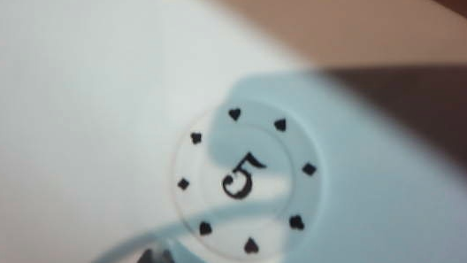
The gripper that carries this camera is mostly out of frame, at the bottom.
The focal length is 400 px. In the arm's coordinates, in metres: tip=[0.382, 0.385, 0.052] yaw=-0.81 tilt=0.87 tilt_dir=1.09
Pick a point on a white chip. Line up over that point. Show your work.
White chip: at (248, 181)
Where the gripper would land: (173, 247)
Error right in the image ≈ 0.020 m
Error up in the image ≈ 0.017 m
Image right, in the arm's axes = (cos(yaw), sin(yaw)) = (cos(-0.81), sin(-0.81)) = (0.689, -0.724)
Image up, in the arm's axes = (-sin(yaw), cos(yaw)) = (0.724, 0.689)
Move = error right * image right + error up * image up = 0.020 * (0.689, -0.724) + 0.017 * (0.724, 0.689) = (0.026, -0.003) m
Goal = tip + move = (0.382, 0.385) + (0.026, -0.003) = (0.408, 0.382) m
Distance to move = sqrt(0.026^2 + (-0.003)^2) = 0.026 m
Lined up before moving (within 0.02 m)? 0.026 >= 0.02, so no
